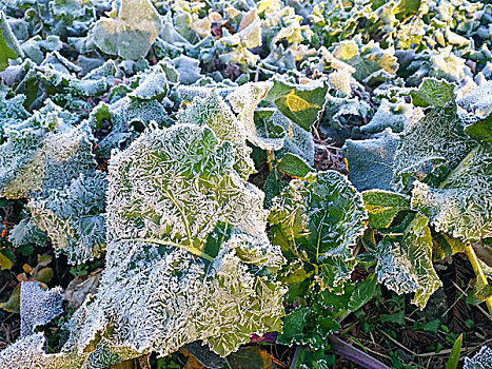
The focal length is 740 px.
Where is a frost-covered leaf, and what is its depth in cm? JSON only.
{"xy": [175, 250], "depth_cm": 61.8}
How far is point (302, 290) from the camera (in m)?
0.701
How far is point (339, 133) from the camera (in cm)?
86.3
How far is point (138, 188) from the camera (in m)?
0.614
